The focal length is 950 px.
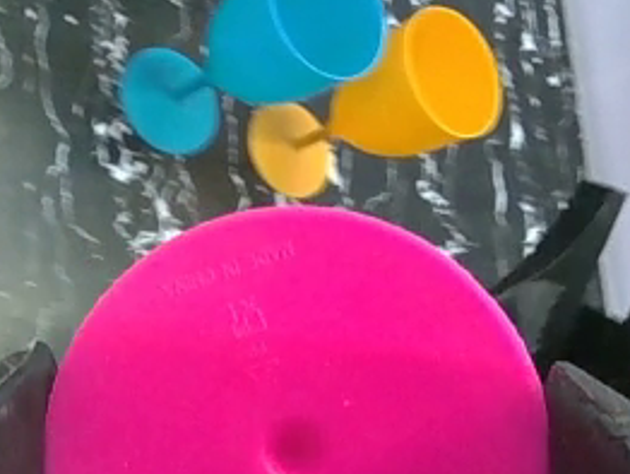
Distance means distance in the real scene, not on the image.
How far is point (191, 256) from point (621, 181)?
0.908 metres

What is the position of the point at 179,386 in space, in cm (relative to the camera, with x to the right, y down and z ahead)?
(-1.9, 2.1, 13.5)

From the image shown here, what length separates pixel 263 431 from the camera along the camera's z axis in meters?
0.134

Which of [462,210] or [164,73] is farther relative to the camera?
[462,210]

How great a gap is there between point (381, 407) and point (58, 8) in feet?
1.721

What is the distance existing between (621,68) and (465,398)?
0.931m

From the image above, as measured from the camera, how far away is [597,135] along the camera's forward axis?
0.986m

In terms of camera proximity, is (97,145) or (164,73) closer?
(97,145)

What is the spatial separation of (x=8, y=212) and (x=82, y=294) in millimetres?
65

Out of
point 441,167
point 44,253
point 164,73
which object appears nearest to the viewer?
point 44,253

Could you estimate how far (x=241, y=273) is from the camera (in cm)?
13.5

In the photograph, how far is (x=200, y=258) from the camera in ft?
0.446

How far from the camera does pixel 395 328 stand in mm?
134

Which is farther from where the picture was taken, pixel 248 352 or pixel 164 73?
pixel 164 73

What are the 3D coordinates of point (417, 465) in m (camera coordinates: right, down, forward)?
(0.014, 0.032, 0.133)

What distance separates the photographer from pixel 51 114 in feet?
1.904

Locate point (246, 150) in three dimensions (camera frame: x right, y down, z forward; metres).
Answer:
(-0.049, -0.061, 0.672)

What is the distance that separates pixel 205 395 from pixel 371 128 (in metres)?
0.469

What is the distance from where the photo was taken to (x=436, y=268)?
13.4 centimetres

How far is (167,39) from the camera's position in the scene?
64.9 cm

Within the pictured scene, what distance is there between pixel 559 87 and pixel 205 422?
873 mm

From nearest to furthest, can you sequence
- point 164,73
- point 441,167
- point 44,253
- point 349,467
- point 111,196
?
point 349,467, point 44,253, point 111,196, point 164,73, point 441,167

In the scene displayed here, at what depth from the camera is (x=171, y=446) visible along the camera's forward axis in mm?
134
